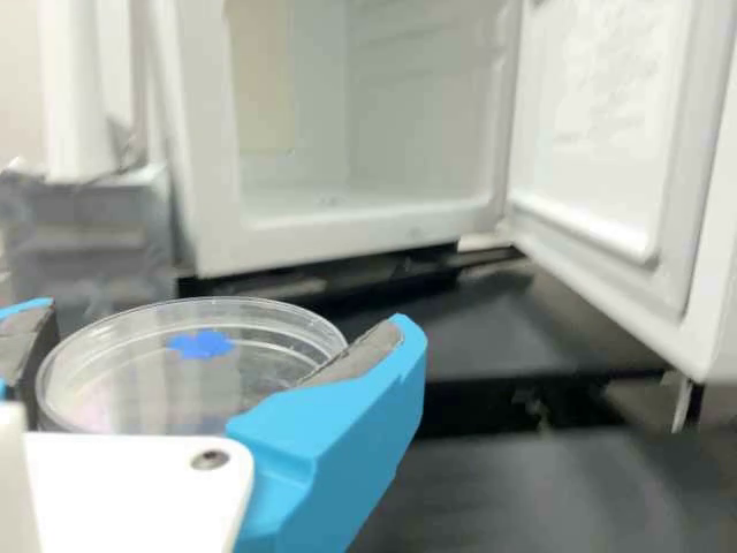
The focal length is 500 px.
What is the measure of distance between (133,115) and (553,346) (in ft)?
1.178

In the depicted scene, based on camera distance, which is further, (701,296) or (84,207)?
(84,207)

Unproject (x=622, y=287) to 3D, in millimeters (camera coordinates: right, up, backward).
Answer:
(141, -6, -287)

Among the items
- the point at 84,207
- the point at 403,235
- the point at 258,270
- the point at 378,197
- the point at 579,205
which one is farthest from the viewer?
the point at 378,197

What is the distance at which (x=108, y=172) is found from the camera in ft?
1.114

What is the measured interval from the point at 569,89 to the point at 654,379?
8.00 inches

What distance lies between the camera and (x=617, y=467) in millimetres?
206

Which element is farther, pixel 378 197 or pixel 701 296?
pixel 378 197

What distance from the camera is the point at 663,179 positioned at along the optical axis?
0.796 feet

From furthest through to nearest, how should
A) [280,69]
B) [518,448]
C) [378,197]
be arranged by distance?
1. [280,69]
2. [378,197]
3. [518,448]

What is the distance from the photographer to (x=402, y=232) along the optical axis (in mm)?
451

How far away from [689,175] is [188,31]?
290 millimetres

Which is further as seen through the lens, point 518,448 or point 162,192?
point 162,192

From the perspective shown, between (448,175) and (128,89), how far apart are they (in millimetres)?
319

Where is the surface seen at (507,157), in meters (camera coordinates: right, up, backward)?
(0.132, 0.118, -0.496)

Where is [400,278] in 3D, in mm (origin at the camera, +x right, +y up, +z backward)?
(22, -2, -406)

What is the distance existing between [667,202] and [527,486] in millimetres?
148

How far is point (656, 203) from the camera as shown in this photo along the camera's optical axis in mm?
247

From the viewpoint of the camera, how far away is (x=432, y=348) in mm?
321

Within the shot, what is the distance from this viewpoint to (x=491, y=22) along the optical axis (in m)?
0.480

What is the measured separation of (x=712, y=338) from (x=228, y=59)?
1.032ft

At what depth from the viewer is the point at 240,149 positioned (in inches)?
24.78

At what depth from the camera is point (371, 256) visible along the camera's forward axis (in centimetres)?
47.7
